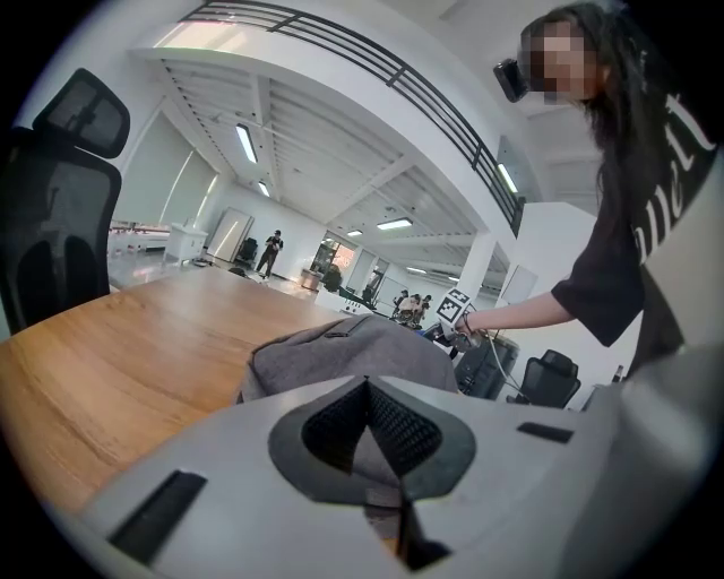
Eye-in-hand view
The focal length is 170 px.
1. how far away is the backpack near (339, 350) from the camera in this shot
0.23 meters
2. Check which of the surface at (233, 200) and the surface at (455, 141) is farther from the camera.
the surface at (233, 200)
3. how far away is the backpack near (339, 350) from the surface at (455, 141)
2.85 meters
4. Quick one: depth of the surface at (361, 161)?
2.19 meters
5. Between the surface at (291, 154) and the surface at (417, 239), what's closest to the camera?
the surface at (291, 154)
